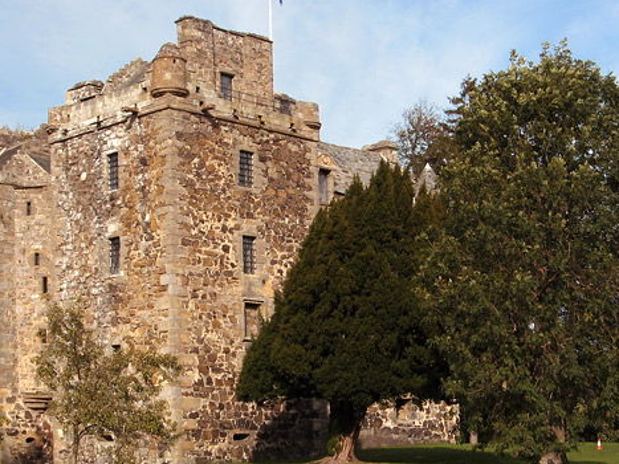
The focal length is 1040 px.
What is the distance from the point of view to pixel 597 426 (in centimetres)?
2327

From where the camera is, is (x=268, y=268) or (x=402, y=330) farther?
(x=268, y=268)

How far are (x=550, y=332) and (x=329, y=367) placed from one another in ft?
23.2

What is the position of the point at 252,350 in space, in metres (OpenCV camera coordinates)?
(-1.64, 3.43, 30.18)

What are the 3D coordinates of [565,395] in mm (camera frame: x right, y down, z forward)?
(5953, 3812, 23818)

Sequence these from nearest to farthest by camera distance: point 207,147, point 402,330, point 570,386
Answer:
point 570,386, point 402,330, point 207,147

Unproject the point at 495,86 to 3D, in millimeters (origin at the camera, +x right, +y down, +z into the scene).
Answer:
(4609, -3610, 25716)

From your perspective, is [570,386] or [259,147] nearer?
[570,386]

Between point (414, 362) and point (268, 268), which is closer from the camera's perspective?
point (414, 362)

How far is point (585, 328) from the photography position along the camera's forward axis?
76.0 ft

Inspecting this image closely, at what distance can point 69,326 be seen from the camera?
953 inches

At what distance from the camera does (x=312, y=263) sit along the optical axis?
2950 cm

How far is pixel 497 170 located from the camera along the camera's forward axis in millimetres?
24383

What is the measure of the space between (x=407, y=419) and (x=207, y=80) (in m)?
15.0

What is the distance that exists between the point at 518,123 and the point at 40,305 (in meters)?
18.6

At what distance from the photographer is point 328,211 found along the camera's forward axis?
30234mm

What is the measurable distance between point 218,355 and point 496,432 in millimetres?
11122

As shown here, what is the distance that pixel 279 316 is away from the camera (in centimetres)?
2973

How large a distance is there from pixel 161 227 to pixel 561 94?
1308 cm

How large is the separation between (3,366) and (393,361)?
50.5 feet

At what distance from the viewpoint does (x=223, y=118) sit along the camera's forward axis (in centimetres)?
3334

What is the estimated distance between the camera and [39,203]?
3683 centimetres

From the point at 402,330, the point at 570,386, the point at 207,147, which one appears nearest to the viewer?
the point at 570,386
